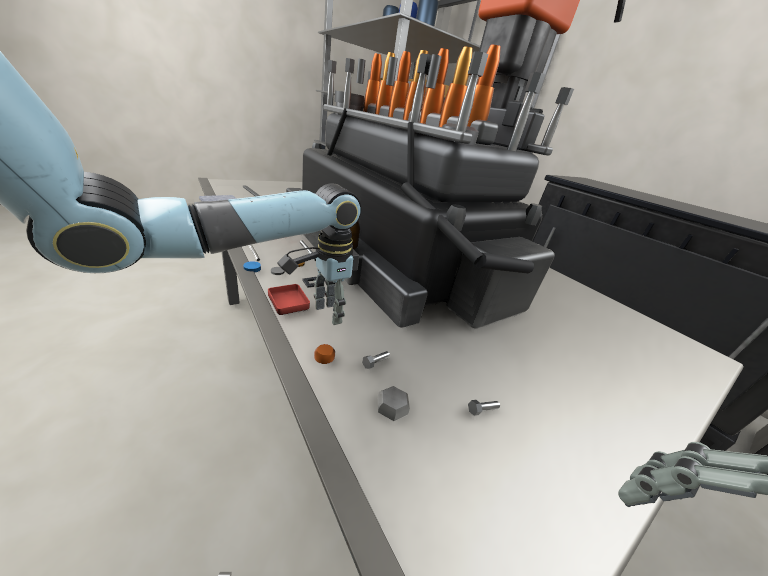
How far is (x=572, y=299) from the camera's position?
115.1 cm

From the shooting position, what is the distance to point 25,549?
93.1cm

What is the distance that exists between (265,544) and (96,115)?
13.192ft

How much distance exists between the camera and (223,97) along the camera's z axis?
10.987 feet

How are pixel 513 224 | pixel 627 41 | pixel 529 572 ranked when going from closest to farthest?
pixel 529 572 < pixel 513 224 < pixel 627 41

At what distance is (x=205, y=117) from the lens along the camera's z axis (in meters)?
3.353

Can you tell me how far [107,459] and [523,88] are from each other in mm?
2095

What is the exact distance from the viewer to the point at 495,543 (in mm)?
425

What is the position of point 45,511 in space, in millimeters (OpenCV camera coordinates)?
(-1169, 772, 1015)

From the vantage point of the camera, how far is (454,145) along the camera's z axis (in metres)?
0.758

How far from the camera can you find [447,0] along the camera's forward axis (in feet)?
10.123

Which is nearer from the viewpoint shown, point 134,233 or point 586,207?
point 134,233

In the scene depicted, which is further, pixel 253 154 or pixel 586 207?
pixel 253 154

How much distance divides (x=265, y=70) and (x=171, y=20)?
0.893 metres

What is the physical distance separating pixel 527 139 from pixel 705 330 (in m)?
1.595

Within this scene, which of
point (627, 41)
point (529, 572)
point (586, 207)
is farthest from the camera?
point (627, 41)

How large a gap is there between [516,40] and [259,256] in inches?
41.96

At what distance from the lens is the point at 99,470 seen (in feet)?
3.743

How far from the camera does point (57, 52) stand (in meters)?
2.593

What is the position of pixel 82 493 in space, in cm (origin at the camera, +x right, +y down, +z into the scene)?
(-110.1, 75.0, 107.3)

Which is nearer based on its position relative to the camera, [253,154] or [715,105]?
[715,105]

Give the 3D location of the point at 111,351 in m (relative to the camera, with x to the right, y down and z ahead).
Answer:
(-1.501, 0.350, 1.618)

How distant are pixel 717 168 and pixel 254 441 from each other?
3.300 m
